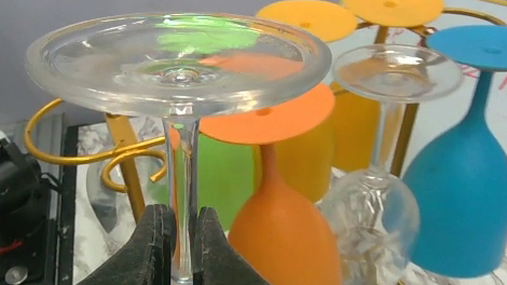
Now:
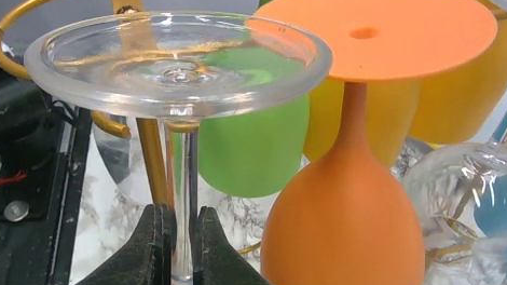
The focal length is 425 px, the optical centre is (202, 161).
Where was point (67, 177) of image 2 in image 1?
[58, 240]
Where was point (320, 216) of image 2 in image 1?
[259, 231]
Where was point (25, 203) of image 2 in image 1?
[23, 267]
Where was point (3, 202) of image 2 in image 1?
[4, 269]
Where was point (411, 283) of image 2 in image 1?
[329, 270]
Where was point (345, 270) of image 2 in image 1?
[281, 265]
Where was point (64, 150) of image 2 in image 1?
[53, 216]
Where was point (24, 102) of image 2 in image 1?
[18, 177]
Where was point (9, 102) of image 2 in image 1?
[5, 179]
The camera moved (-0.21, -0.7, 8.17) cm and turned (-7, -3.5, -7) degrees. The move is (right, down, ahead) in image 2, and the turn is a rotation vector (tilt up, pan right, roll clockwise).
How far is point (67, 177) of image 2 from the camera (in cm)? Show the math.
Match in image 1: (58, 240)
Lens distortion: small
With the camera's turn undone = (58, 240) rotated by (7, 3.5, 7) degrees = (83, 170)
Parallax in x = 83 - 67 = 16 px
Pixels from centre = 83 - 202 = -119 px
Depth = (focal length * move right - pixels from centre * move ahead) / parallax = (425 * (-0.21) - (-119) * 8.17) / 16 = (-89.25 - (-972.23)) / 16 = 882.98 / 16 = 55.2 cm
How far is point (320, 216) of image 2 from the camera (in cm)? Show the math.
Match in image 1: (259, 231)
Lens distortion: small
With the camera's turn undone = (259, 231) rotated by (7, 3.5, 7) degrees = (279, 187)
Parallax in x = 279 - 320 = -41 px
Pixels from centre = 279 - 202 = 77 px
Depth = (focal length * move right - pixels from centre * move ahead) / parallax = (425 * (-0.21) - 77 * 8.17) / (-41) = (-89.25 - 629.09) / (-41) = -718.34 / (-41) = 17.5 cm
